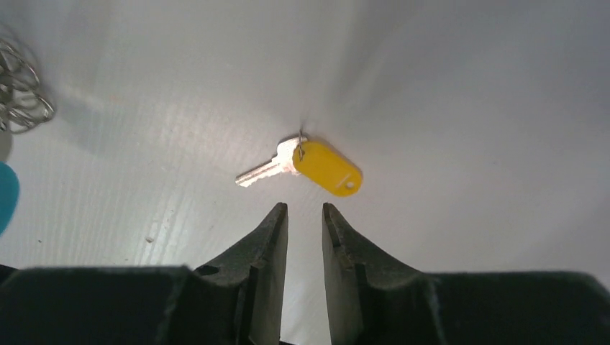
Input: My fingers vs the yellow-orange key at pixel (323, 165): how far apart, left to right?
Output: right by 11mm
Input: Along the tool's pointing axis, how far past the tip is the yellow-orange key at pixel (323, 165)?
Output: 37mm
